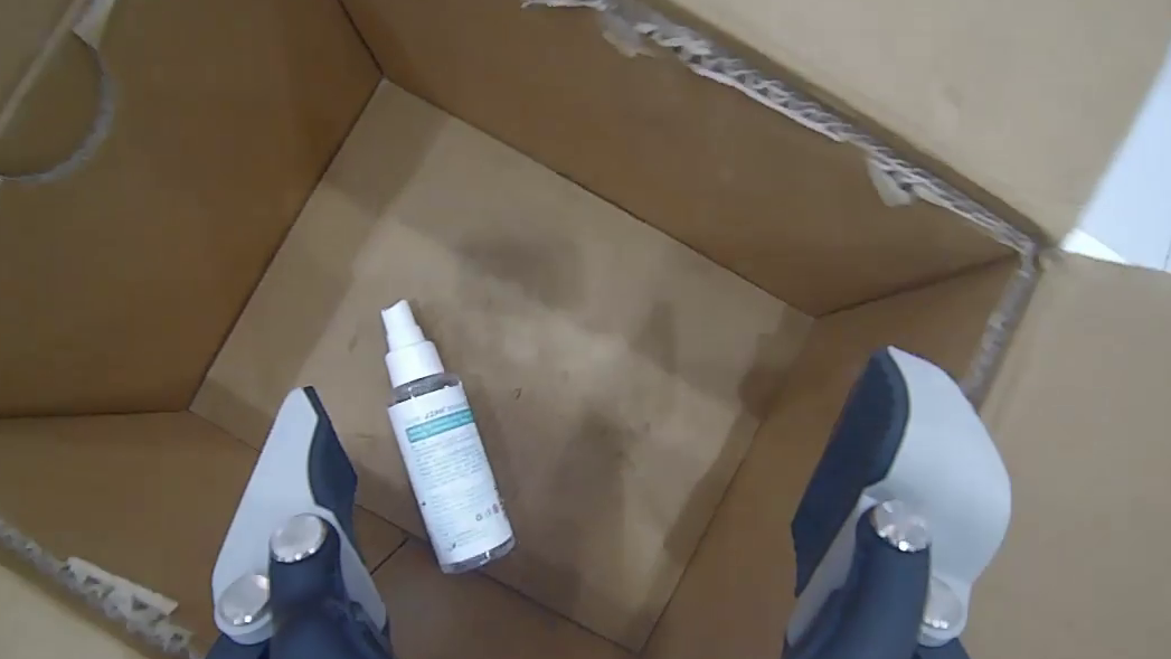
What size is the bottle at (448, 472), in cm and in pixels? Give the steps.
Physical span ≈ 13.7 cm
Edges: (392, 305), (481, 566)
Span in the image = sqrt((481 - 392)^2 + (566 - 305)^2) = 276 px
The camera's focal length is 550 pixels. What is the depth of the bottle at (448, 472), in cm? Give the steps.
Distance = focal length * physical span / span in the image = 550 * 13.7 / 276 = 27.3 cm
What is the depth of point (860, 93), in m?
0.162
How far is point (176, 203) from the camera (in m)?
0.223
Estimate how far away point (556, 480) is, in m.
0.302
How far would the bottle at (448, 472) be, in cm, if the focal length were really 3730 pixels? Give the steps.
Distance = focal length * physical span / span in the image = 3730 * 13.7 / 276 = 185.1 cm
